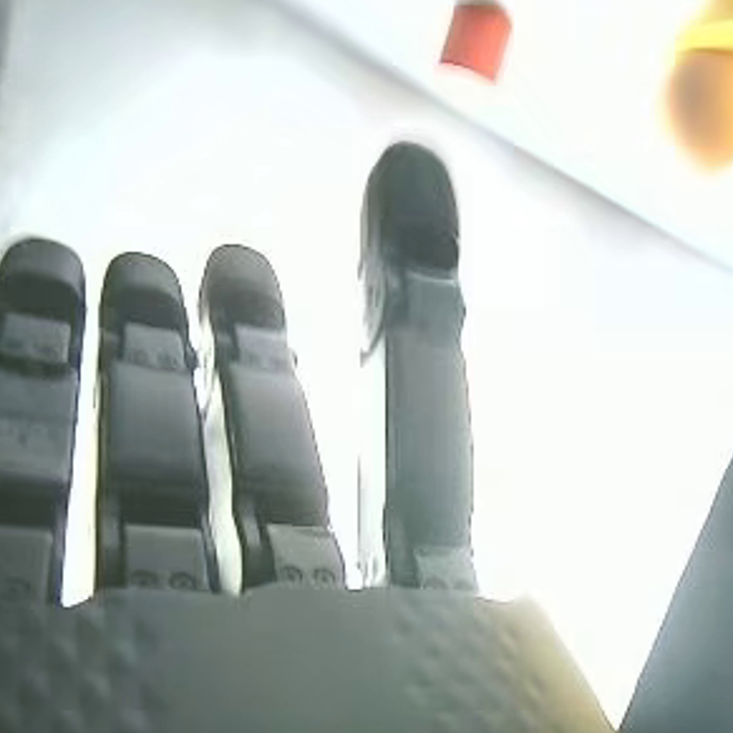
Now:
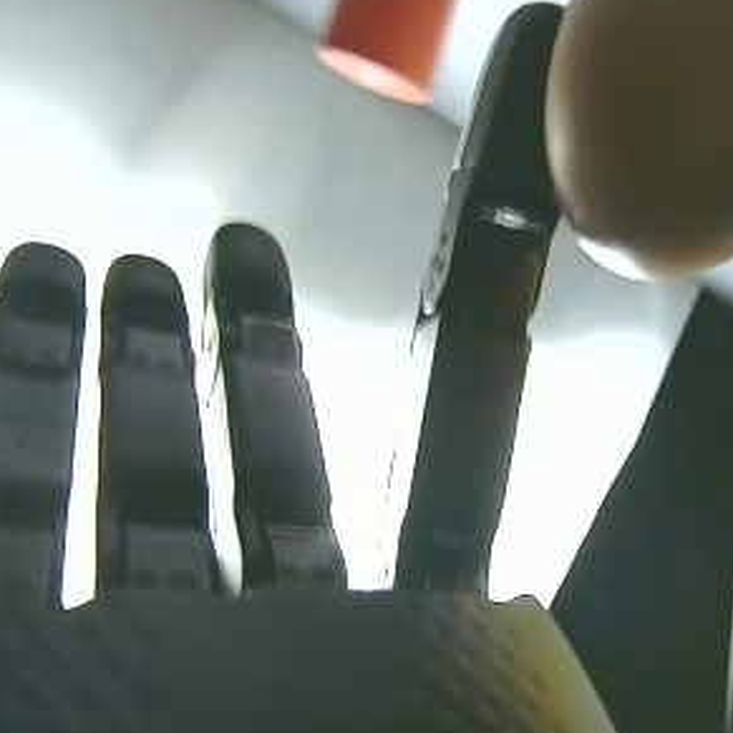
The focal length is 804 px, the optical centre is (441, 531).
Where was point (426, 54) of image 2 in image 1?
[491, 65]
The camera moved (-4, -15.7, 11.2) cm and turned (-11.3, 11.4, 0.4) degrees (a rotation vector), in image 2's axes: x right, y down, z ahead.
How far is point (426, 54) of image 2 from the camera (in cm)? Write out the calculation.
Same point in image 1: (491, 65)
Lens distortion: too large to triangulate
Depth: about 18.5 cm
